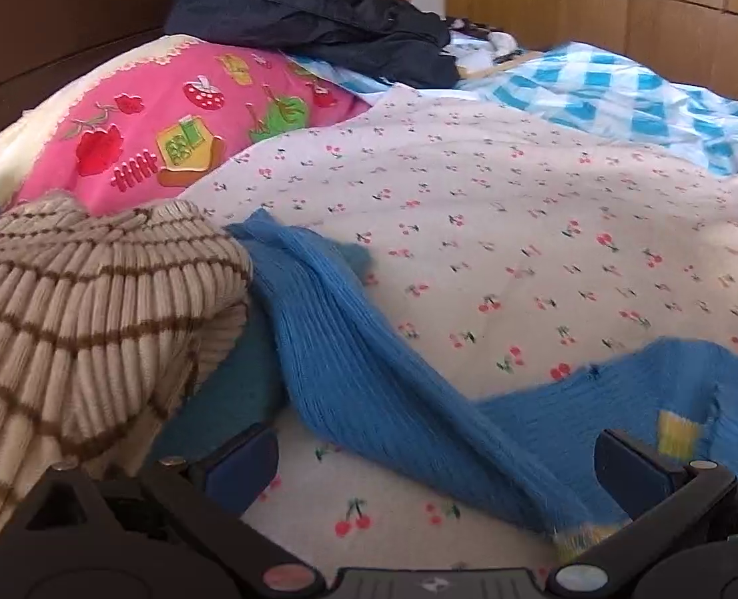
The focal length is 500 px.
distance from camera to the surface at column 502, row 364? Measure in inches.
9.5 inches
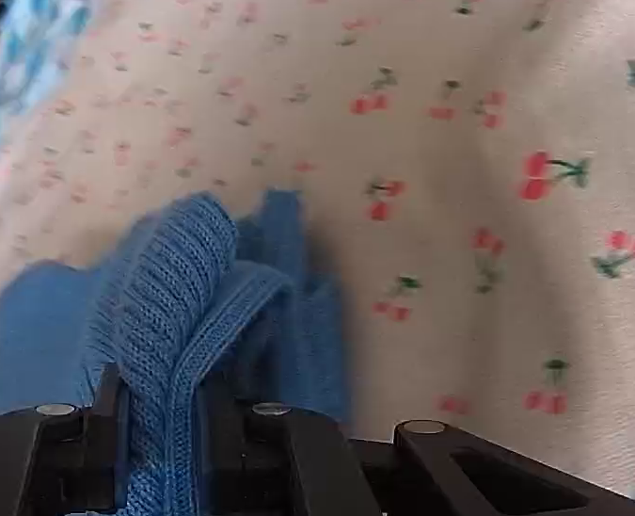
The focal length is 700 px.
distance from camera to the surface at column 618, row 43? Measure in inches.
5.6 inches
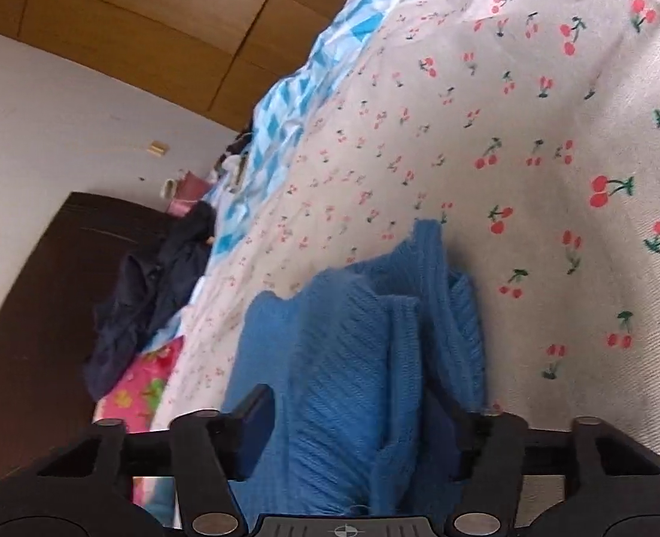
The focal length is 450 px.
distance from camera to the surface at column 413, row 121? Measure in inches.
11.6 inches
